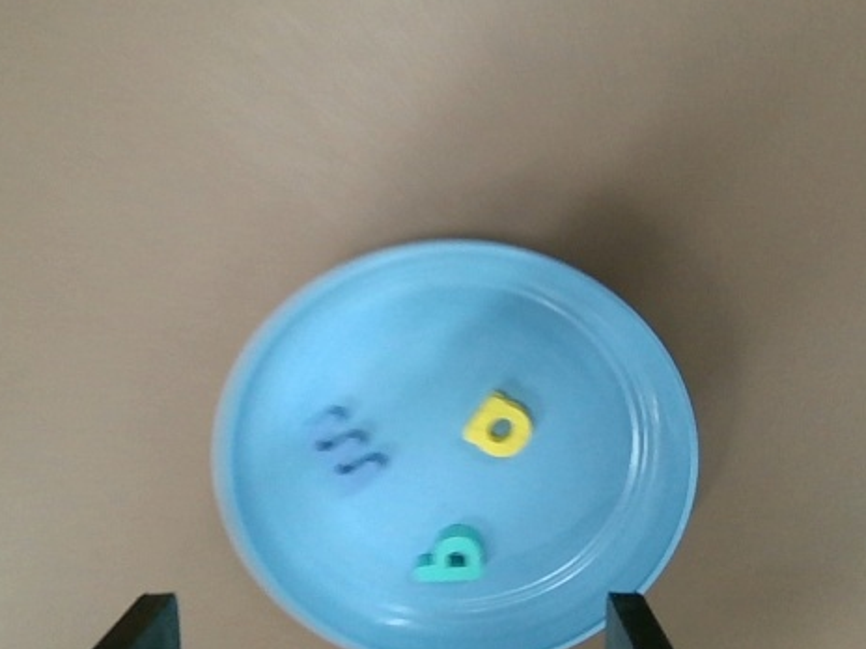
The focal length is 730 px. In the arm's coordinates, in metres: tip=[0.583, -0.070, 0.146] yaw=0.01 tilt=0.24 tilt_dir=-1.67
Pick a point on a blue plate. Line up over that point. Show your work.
Blue plate: at (454, 454)
Where the gripper would land: (424, 367)
Gap right in the picture ~ 0.012 m
Gap up in the picture ~ -0.041 m
Picture right, in the arm's axes = (cos(yaw), sin(yaw)) = (cos(0.01), sin(0.01)) = (1.000, 0.010)
Picture up, in the arm's axes = (-sin(yaw), cos(yaw)) = (-0.010, 1.000)
Move = gap right * picture right + gap up * picture up = 0.012 * (1.000, 0.010) + (-0.041) * (-0.010, 1.000) = (0.012, -0.041) m
Goal = tip + move = (0.583, -0.070) + (0.012, -0.041) = (0.595, -0.111) m
Distance to move = sqrt(0.012**2 + (-0.041)**2) = 0.043 m
Lined up already (within 0.02 m)? 0.043 >= 0.02, so no
